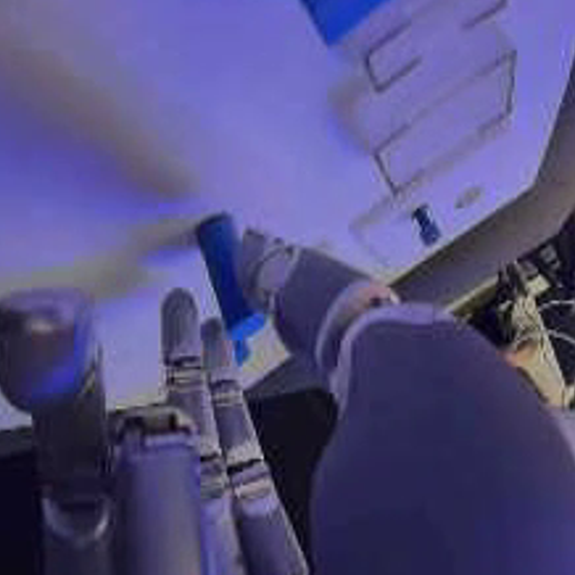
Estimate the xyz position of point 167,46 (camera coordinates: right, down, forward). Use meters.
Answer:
(-0.033, -0.054, 0.089)

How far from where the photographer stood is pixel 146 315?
18.7 centimetres

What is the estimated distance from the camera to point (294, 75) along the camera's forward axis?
11.6cm

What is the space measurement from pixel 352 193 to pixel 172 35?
12.2 cm

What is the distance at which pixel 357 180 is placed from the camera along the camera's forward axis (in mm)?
183

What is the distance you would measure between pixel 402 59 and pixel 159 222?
0.334 ft

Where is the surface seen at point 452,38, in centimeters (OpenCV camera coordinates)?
(5.4, -7.3, 10.8)

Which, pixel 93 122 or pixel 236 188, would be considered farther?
pixel 236 188

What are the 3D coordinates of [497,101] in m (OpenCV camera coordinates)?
(0.089, -0.070, 0.136)

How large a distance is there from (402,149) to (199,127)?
0.081 meters

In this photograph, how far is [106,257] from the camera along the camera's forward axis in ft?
0.447

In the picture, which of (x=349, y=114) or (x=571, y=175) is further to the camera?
(x=571, y=175)

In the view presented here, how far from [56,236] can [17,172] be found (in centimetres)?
2.9

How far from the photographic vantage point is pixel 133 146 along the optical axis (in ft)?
0.353

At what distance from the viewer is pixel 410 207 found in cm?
22.5

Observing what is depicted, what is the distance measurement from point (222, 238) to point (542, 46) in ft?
0.565

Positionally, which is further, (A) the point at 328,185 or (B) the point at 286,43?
(A) the point at 328,185

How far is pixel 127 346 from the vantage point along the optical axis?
0.203 meters

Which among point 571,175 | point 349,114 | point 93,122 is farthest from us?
point 571,175

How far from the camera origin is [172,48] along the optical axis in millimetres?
91

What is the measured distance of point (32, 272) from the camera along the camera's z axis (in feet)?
0.383

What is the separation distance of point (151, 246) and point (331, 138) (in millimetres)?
84

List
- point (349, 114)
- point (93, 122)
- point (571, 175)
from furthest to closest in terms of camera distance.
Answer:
point (571, 175) → point (349, 114) → point (93, 122)
